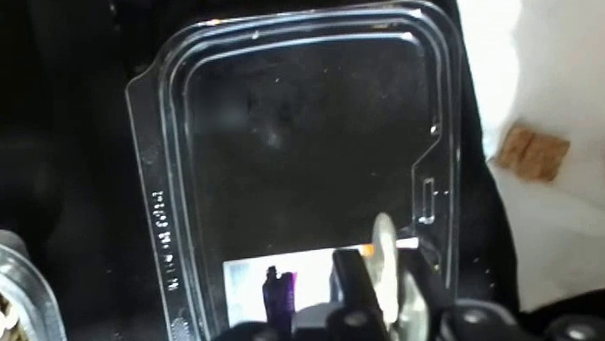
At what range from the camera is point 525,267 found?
1.046 ft

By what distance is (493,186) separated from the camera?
0.302 meters

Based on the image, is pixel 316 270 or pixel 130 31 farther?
pixel 316 270

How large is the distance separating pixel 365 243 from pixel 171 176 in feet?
0.310

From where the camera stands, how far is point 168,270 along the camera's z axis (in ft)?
0.936

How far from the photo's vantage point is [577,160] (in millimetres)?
304

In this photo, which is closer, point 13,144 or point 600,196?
point 13,144

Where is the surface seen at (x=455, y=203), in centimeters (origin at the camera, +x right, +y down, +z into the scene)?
(7.0, 1.5, 30.0)

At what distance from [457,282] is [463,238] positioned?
0.080 ft

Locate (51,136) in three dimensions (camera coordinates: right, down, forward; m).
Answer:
(-0.104, -0.014, 0.261)

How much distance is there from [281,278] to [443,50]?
12.3 cm

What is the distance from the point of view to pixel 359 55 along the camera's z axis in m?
0.272

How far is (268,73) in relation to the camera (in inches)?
10.57

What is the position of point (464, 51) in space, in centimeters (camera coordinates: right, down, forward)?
(6.8, -5.0, 28.0)

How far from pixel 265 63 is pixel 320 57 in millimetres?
23

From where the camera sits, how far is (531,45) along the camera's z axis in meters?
0.284

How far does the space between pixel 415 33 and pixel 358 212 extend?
8.1cm

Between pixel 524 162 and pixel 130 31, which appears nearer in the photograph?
pixel 130 31

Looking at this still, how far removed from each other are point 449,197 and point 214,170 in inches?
4.28

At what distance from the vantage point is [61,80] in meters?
0.255

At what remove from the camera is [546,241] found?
0.315m
